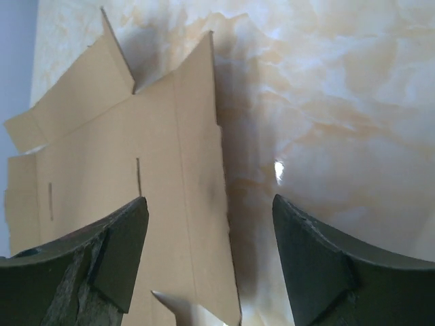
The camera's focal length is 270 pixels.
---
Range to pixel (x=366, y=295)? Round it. around 0.06 metres
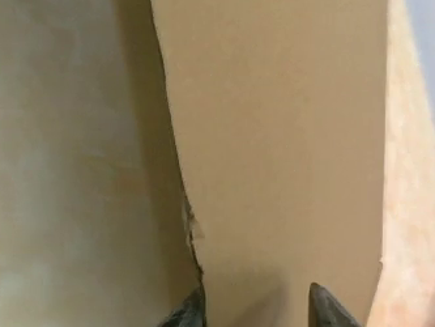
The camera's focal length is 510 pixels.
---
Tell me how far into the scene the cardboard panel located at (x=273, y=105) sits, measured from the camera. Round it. around 0.17 metres
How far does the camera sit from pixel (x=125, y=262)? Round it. around 0.27 metres
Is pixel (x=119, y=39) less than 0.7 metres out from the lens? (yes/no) yes
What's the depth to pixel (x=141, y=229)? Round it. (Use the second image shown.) around 0.28 metres
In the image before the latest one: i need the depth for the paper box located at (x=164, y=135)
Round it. around 0.22 metres
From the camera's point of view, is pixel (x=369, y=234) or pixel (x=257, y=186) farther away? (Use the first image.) pixel (x=257, y=186)
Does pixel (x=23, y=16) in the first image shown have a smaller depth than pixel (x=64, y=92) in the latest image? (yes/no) no
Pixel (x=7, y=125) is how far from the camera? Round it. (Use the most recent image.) around 0.24 metres
